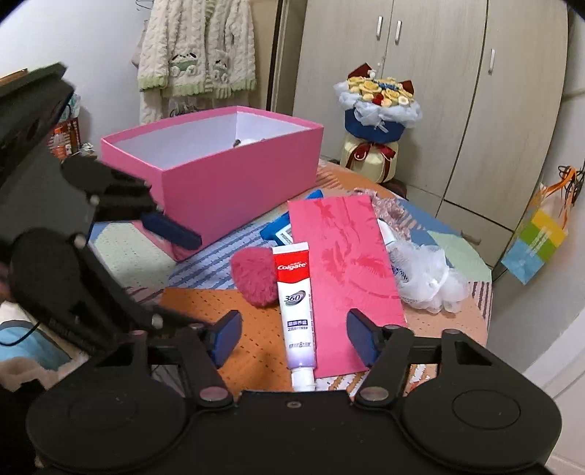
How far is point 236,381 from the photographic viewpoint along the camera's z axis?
18.8 cm

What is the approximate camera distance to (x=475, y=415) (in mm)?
42

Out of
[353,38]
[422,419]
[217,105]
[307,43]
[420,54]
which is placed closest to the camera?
[422,419]

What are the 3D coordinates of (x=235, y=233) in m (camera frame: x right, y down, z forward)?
(-0.071, -0.026, 0.337)

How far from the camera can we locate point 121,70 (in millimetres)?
1066

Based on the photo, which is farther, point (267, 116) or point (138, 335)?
point (267, 116)

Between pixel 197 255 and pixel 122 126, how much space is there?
5.126ft

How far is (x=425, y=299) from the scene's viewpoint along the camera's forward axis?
0.244m

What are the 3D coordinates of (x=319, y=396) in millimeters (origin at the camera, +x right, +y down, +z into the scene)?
(6, 33, 56)

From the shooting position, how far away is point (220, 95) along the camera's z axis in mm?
1062

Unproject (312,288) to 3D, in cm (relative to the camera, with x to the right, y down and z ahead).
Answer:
(1.7, 3.0, 23.5)

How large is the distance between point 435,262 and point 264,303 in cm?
17.2

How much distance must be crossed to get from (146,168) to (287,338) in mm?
200

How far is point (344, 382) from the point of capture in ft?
0.650

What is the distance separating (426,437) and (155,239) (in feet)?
1.037

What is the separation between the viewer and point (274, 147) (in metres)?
0.323

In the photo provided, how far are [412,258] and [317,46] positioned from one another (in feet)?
3.376

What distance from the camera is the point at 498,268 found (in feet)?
3.050

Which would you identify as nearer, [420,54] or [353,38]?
[420,54]

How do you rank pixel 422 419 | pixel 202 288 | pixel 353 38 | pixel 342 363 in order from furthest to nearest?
pixel 353 38 → pixel 202 288 → pixel 342 363 → pixel 422 419

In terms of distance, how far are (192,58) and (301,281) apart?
43.67 inches

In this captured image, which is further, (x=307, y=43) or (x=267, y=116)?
(x=307, y=43)

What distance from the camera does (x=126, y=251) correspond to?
28.1 centimetres
